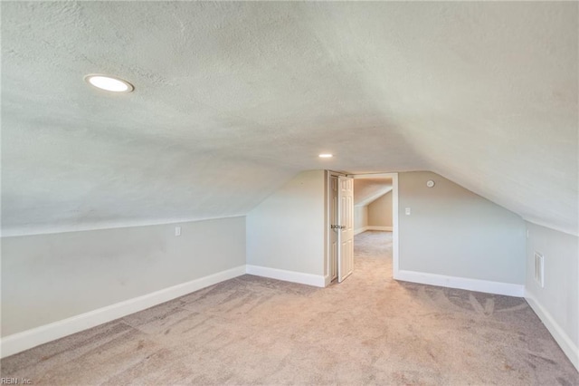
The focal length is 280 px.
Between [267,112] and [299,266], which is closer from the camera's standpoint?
[267,112]

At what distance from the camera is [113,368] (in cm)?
226

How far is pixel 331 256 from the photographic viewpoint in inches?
177

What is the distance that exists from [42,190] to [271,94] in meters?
2.13

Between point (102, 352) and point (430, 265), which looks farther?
point (430, 265)

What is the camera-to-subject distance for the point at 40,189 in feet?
7.19

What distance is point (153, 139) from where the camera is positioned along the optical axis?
6.84ft

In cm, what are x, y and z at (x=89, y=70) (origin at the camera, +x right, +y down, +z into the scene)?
(-74, -45, 104)

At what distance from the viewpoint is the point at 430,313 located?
3281 mm

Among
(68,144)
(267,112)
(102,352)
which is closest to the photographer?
(267,112)

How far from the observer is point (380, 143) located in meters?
2.29

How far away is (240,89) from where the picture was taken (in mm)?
1217

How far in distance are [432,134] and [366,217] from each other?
371 inches

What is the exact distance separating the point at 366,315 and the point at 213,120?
2741 millimetres

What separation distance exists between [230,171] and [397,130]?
6.80ft

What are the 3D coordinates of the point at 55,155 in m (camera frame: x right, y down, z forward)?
(-1.62, -0.26, 1.95)

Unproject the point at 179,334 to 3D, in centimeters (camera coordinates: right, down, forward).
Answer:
(-108, 140, 279)

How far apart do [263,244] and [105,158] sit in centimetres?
301

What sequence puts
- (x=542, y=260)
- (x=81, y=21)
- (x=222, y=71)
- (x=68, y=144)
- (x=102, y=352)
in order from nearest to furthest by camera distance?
(x=81, y=21) → (x=222, y=71) → (x=68, y=144) → (x=102, y=352) → (x=542, y=260)

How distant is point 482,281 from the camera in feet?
13.0

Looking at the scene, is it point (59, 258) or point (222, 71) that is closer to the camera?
point (222, 71)

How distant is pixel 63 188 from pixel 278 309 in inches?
98.2

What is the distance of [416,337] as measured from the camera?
2729 millimetres
